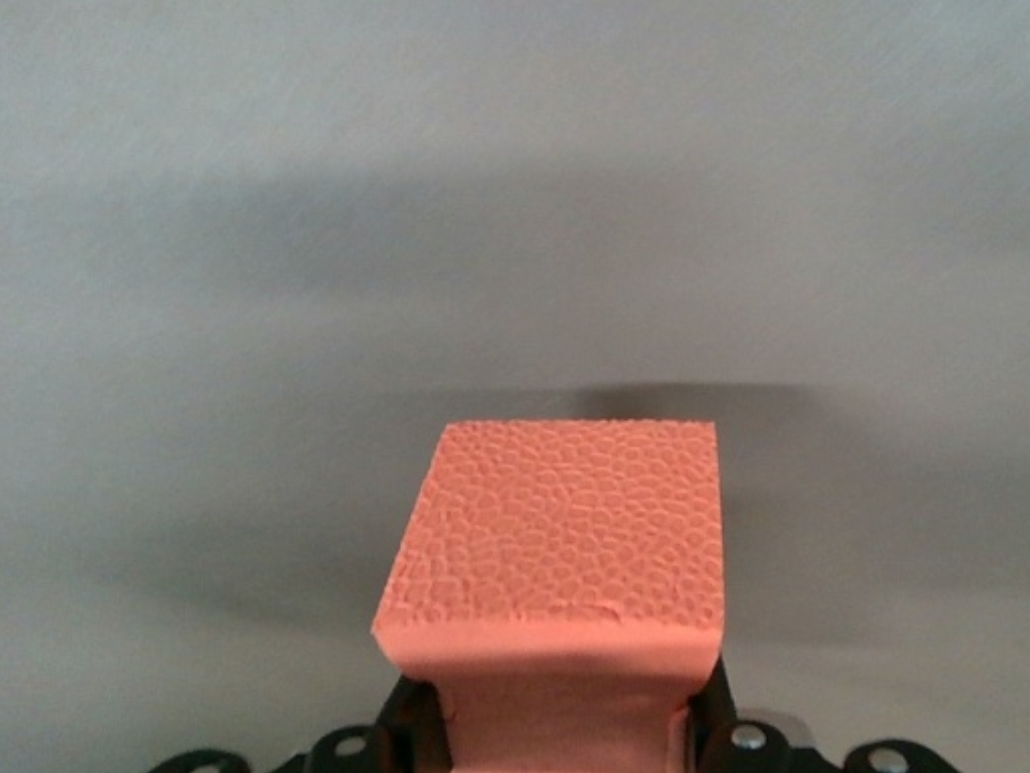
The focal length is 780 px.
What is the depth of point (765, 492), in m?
0.211
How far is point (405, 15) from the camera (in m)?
0.182
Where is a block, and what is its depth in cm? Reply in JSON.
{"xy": [556, 588], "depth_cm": 13.0}
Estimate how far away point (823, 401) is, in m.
0.201
